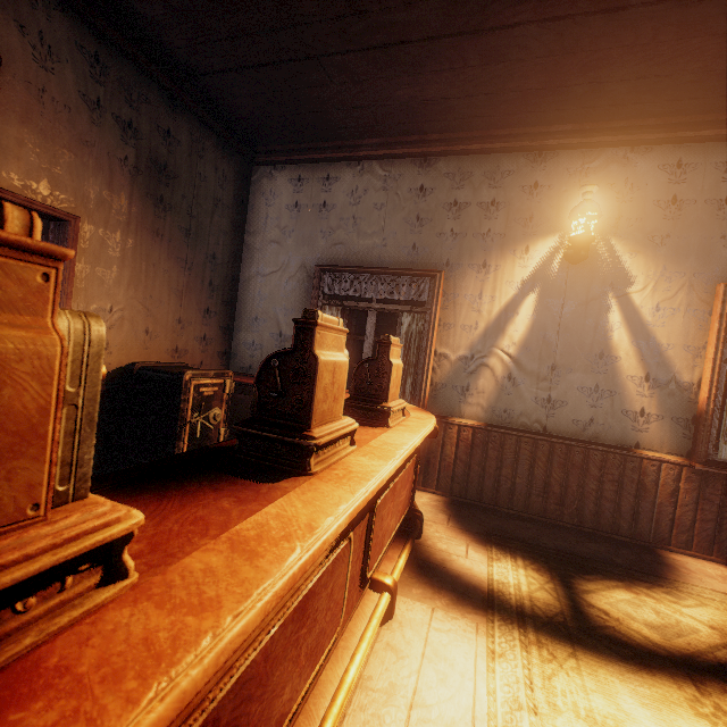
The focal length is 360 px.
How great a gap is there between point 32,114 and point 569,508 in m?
5.57

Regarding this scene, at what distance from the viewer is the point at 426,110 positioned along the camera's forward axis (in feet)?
12.0

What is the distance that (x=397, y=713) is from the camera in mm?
1492

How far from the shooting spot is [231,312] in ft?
16.0

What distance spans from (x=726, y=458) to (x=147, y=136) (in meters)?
6.03

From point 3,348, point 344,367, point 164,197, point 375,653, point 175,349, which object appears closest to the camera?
point 3,348

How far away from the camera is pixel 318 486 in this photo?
122cm

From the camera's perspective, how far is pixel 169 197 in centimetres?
376

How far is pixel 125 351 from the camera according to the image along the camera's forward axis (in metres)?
3.53

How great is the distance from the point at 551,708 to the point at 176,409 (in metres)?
3.14

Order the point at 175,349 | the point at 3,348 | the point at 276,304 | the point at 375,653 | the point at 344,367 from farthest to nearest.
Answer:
1. the point at 276,304
2. the point at 175,349
3. the point at 375,653
4. the point at 344,367
5. the point at 3,348

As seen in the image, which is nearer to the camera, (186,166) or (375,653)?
(375,653)

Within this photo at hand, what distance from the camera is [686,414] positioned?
3.34 meters

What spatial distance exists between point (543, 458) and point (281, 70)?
4505mm

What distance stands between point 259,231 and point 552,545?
482 centimetres

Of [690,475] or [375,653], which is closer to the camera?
[375,653]

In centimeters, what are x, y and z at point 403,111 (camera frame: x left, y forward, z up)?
(-41, 372, 258)

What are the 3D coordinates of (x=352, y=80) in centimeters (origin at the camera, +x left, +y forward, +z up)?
(10, 338, 263)

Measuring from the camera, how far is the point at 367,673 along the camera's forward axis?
5.46 ft

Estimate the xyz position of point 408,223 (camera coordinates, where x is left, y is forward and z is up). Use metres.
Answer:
(-0.52, 4.20, 1.62)

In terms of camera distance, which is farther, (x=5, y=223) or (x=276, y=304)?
(x=276, y=304)

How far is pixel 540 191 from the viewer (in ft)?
12.3

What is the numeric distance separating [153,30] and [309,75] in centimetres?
132
